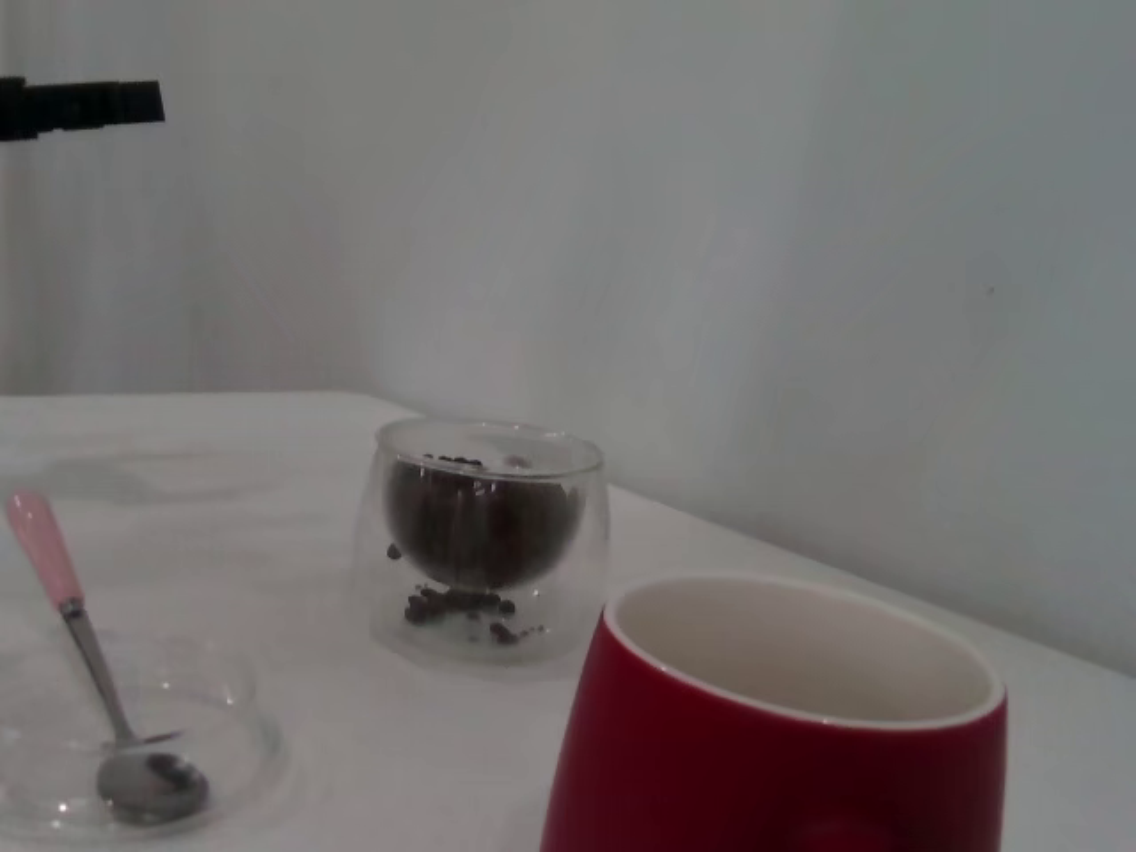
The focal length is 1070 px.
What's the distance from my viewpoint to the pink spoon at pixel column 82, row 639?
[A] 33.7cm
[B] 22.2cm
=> A
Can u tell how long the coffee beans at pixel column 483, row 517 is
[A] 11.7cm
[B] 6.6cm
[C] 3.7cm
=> B
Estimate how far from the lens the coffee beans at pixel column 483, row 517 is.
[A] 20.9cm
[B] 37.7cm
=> B
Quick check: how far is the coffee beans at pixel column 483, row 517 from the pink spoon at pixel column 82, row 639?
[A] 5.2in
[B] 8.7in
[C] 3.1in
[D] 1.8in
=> A
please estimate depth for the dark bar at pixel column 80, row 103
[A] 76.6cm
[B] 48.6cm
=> B
